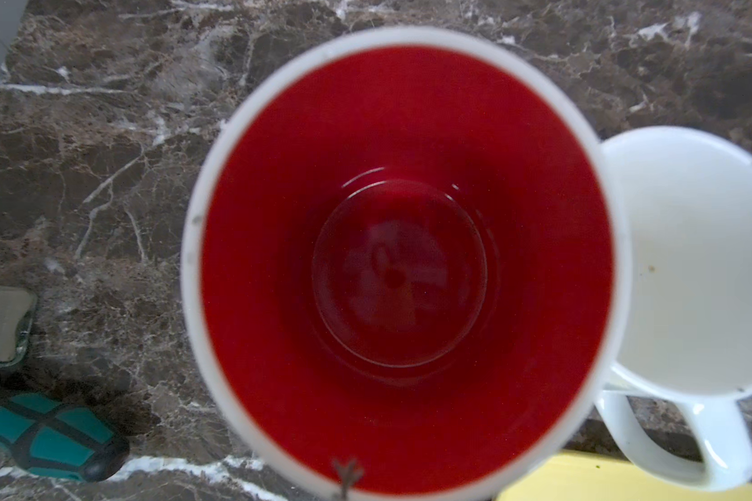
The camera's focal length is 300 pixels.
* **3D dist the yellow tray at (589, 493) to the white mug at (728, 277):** 12.0 centimetres
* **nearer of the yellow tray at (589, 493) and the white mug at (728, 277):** the white mug
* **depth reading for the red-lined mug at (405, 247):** 13.1 centimetres
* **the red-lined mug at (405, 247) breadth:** 8.4 centimetres
